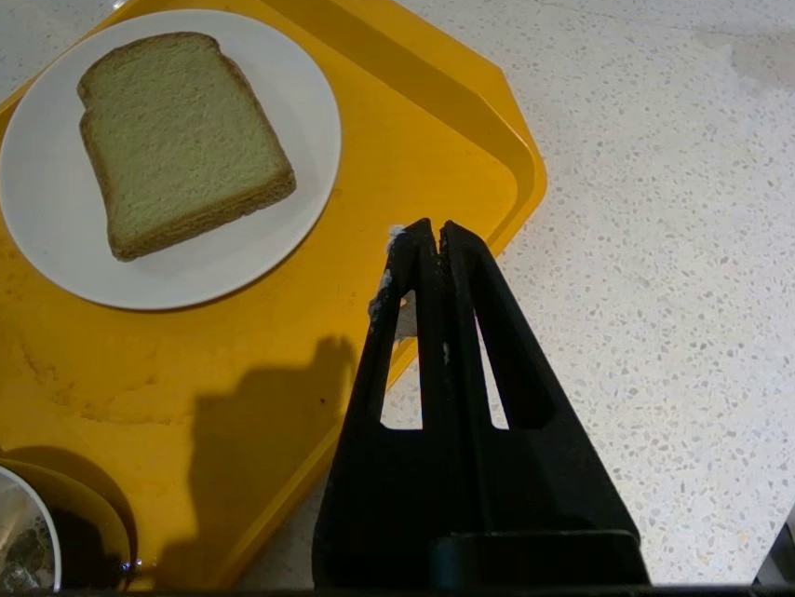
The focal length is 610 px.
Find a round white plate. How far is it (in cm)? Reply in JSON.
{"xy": [50, 199], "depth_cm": 36.7}
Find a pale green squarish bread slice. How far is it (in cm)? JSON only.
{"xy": [179, 137], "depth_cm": 36.1}
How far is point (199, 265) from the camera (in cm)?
35.4
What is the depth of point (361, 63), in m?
0.407
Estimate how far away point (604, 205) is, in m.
0.370
